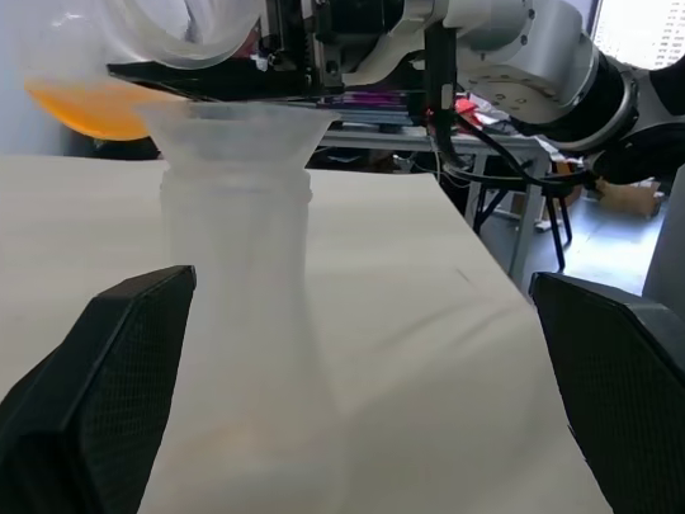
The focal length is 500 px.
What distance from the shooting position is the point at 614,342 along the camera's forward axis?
0.075 meters

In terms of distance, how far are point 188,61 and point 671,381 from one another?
16.4cm

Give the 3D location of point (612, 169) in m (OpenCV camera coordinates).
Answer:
(0.177, -0.058, 0.331)

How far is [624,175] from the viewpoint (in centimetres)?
33.3

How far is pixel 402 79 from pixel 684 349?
20.3 cm

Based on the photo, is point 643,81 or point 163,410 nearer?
point 163,410

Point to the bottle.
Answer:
(246, 368)

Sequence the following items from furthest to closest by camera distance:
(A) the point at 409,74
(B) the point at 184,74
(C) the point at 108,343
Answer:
1. (A) the point at 409,74
2. (B) the point at 184,74
3. (C) the point at 108,343

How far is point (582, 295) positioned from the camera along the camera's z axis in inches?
3.35

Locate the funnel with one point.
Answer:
[230, 132]

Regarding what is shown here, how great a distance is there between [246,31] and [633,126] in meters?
0.256

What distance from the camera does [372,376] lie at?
0.270m

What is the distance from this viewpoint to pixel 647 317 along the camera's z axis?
73mm

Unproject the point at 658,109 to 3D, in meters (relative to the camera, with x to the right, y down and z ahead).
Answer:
(0.194, -0.091, 0.308)

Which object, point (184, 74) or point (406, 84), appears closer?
point (184, 74)

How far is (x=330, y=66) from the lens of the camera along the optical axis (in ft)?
0.605

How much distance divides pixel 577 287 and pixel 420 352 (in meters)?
0.221

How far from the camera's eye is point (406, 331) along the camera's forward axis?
0.325m

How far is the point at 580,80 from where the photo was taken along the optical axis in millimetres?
283

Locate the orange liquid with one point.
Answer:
(94, 103)
